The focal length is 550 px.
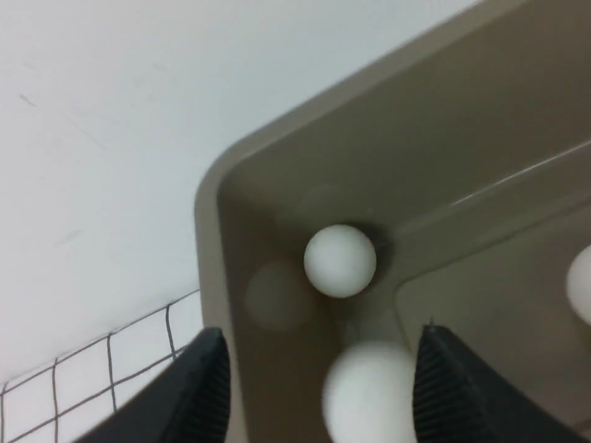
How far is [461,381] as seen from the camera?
0.298 ft

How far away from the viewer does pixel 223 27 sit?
0.685 ft

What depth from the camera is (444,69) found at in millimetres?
228

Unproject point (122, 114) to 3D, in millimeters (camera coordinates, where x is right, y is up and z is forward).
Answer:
(-71, 44, 232)

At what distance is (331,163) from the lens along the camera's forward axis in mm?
254

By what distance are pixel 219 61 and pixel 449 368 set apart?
163 mm

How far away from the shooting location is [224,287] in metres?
0.210

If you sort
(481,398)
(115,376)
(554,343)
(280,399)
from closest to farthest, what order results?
(481,398)
(280,399)
(554,343)
(115,376)

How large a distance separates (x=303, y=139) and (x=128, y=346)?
17.7 cm

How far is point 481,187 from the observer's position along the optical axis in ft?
0.963

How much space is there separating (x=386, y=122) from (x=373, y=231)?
0.076 metres

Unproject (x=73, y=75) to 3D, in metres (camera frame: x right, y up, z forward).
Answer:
(-0.084, 0.055, 0.214)

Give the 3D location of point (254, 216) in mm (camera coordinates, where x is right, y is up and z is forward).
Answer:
(-19, 2, 259)

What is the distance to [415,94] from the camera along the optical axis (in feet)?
0.769

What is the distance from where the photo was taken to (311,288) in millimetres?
284

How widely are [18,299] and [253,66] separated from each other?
0.647ft

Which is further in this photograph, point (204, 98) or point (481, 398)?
point (204, 98)

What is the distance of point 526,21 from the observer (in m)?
0.220

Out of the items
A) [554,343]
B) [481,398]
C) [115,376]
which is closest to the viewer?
[481,398]

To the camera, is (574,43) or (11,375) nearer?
(574,43)

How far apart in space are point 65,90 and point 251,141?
0.076m

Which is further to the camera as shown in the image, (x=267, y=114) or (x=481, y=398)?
(x=267, y=114)

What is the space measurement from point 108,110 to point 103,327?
0.565 ft
